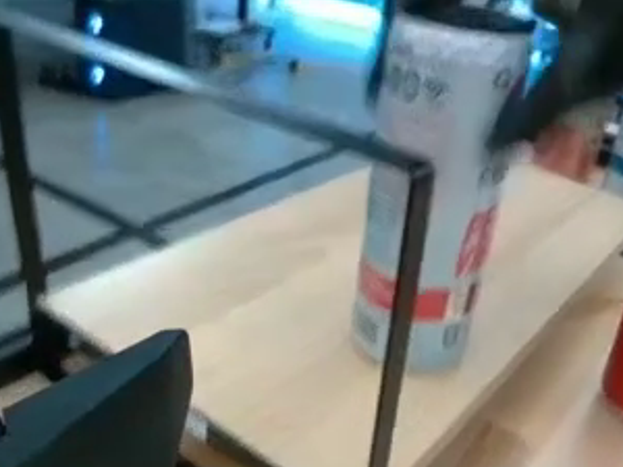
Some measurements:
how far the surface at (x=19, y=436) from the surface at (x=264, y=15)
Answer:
411.8 cm
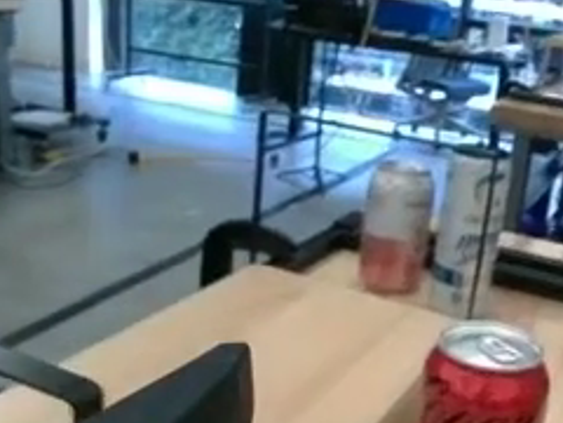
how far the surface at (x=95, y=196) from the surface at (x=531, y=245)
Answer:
292.3 cm
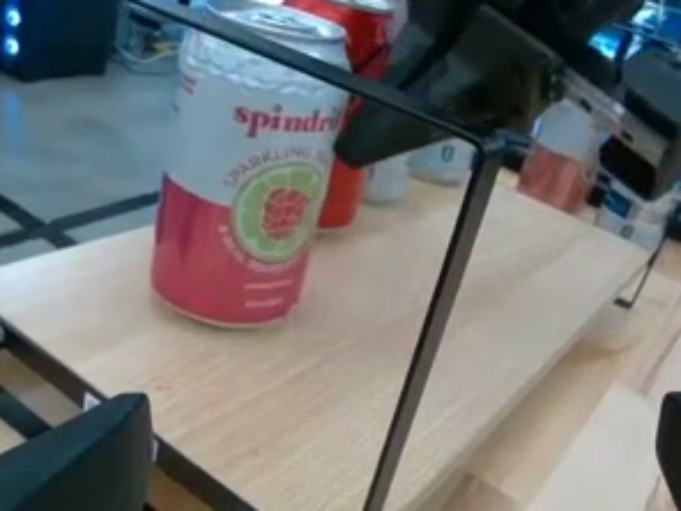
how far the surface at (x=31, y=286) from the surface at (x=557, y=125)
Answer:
50.0 cm
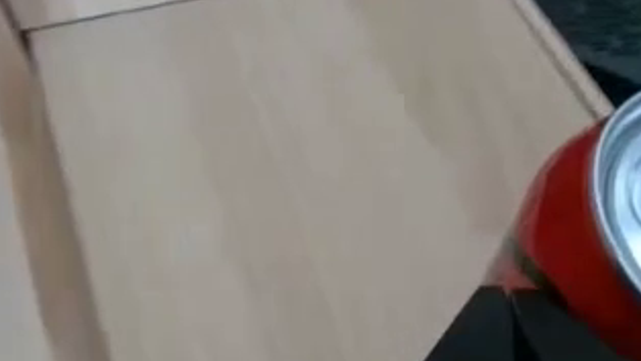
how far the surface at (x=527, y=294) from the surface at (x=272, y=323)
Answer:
12.5 cm
